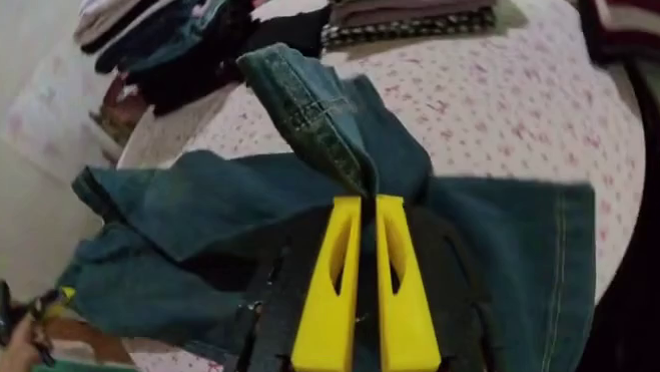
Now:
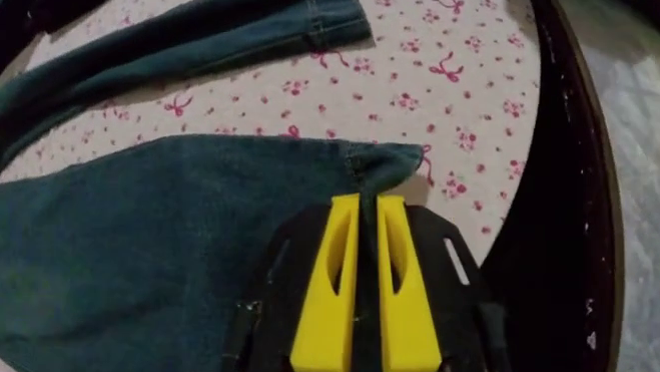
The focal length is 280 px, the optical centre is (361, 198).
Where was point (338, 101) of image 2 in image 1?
[535, 160]
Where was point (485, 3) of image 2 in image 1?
[605, 92]
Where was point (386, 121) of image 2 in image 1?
[564, 172]
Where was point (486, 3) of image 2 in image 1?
[606, 92]
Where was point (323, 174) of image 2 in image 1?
[538, 201]
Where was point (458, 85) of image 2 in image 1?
[599, 150]
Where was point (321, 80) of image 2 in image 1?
[522, 147]
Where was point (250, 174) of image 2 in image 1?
[492, 200]
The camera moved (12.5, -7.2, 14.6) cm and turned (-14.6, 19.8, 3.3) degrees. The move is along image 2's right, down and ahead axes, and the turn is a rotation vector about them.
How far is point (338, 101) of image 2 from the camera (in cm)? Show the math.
Same point in image 1: (535, 160)
Lens distortion: too large to triangulate
Estimated depth ≈ 22.2 cm
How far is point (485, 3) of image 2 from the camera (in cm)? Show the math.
Same point in image 1: (605, 92)
Lens distortion: too large to triangulate
Estimated depth ≈ 25.4 cm
